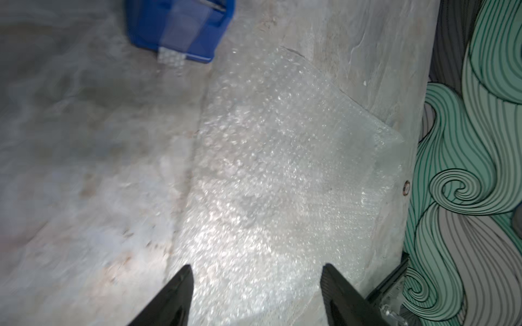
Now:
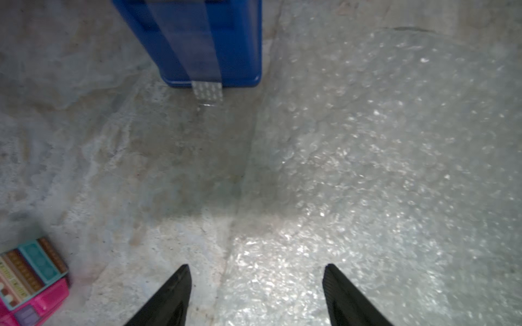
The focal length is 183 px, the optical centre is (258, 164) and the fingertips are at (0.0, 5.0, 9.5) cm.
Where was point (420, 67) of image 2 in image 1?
[299, 76]
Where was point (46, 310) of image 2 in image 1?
out of view
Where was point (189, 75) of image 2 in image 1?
[160, 42]
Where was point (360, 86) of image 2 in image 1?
[271, 79]
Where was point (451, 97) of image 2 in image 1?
[311, 96]
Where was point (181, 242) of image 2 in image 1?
[140, 189]
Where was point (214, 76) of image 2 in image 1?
[182, 48]
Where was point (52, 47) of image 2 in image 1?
out of view
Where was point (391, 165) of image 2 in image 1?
[285, 131]
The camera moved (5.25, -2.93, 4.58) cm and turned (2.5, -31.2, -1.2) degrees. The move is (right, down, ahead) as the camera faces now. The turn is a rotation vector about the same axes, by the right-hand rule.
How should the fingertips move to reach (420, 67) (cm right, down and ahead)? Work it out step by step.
Match in image 1: (299, 76)
Lens distortion: small
Corrected for the turn = (299, 76) rotated by (-2.5, 31.2, 1.2) degrees = (433, 60)
Shift in x = 433 - 420 = 13 px
Pixels from centre = 433 - 258 = 175 px
Depth = (focal length * move right - pixels from centre * move ahead) / shift = (183 * 5.25 - 175 * 4.58) / 13 = (960.75 - 801.5) / 13 = 159.25 / 13 = 12.2 cm
Right of the camera: about 10.9 cm
Down from the camera: about -6.1 cm
From the fingertips = (right, down, depth) - fingertips = (10.9, -6.1, 12.2) - (0.0, 5.0, 9.5) = (10.9, -11.1, 2.7) cm
Between the fingers? no
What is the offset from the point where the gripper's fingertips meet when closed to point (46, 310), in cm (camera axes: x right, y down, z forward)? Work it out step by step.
Match in image 1: out of view, so can't triangulate
Estimated depth: about 12.0 cm
Right of the camera: about -14.0 cm
Down from the camera: about 9.0 cm
From the fingertips = (right, down, depth) - fingertips = (-14.0, 9.0, 12.0) - (0.0, 5.0, 9.5) = (-14.0, 4.0, 2.5) cm
Between the fingers? no
